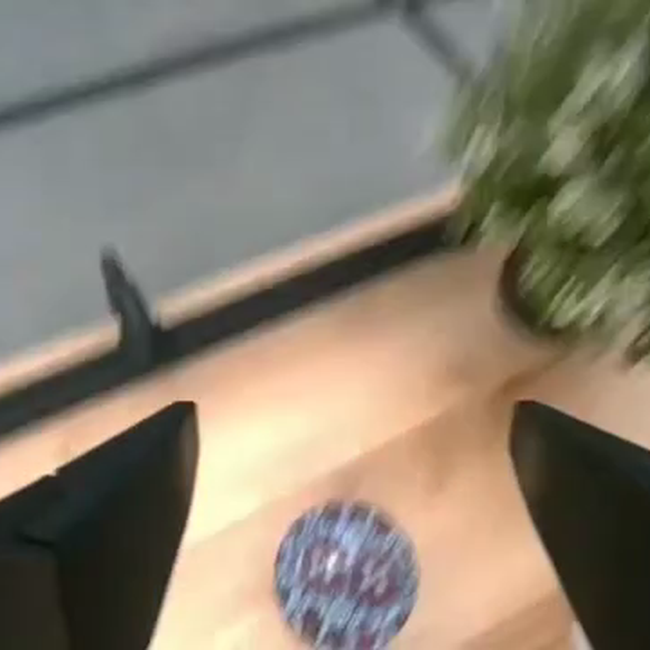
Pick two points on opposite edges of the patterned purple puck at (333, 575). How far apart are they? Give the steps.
Real size ≈ 6.0 cm
Endpoints: (277, 575), (417, 575)
Size in the image = 417 - 277 = 140 px
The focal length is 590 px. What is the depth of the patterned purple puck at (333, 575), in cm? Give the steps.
Depth = focal length * real size / size in the image = 590 * 6.0 / 140 = 25.3 cm
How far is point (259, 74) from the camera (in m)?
1.74
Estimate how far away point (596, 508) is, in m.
0.08
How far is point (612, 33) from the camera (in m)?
0.21
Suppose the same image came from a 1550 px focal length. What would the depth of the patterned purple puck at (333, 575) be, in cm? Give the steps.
Depth = focal length * real size / size in the image = 1550 * 6.0 / 140 = 66.4 cm
